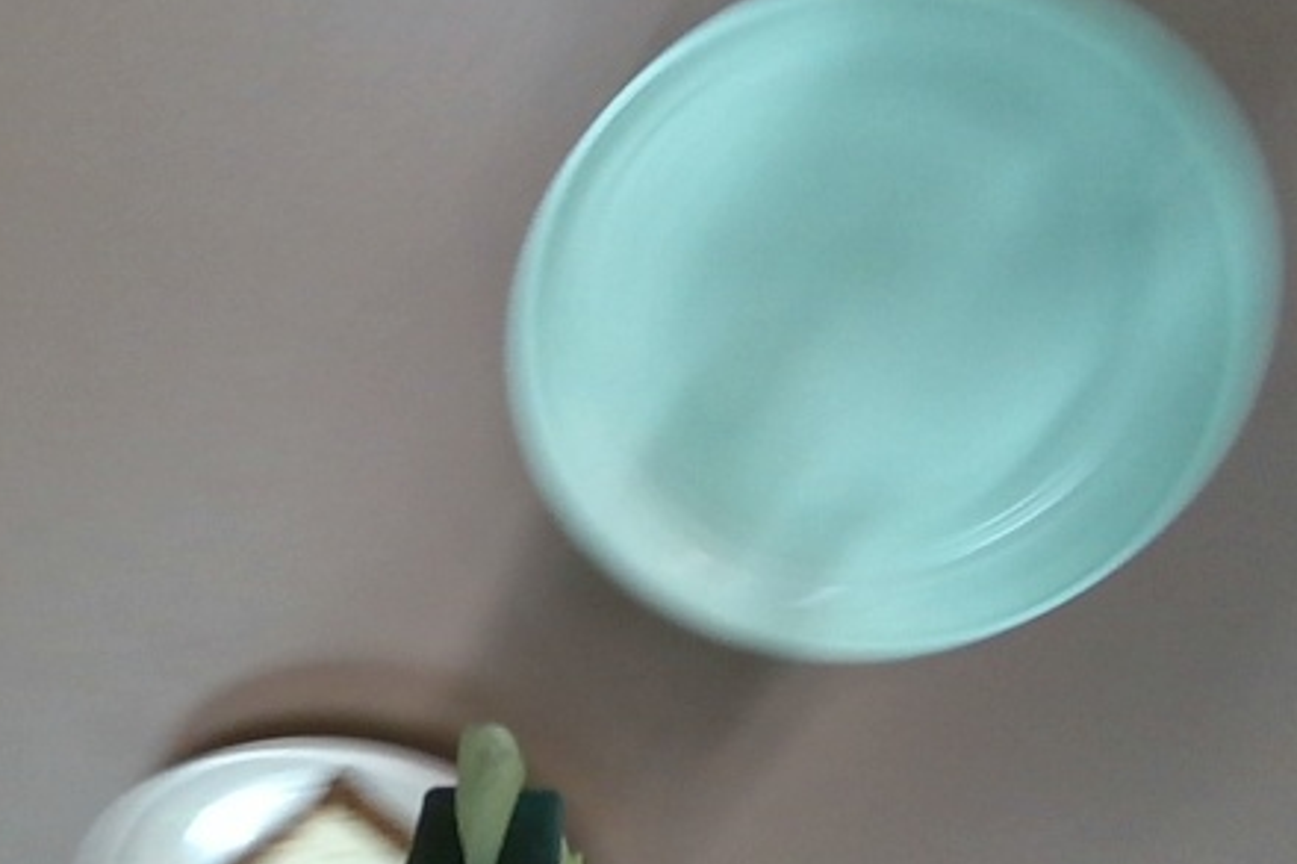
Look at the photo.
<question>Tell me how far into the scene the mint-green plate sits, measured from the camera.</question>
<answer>32.9 centimetres.</answer>
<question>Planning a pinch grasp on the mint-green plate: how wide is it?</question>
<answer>21.1 centimetres.</answer>
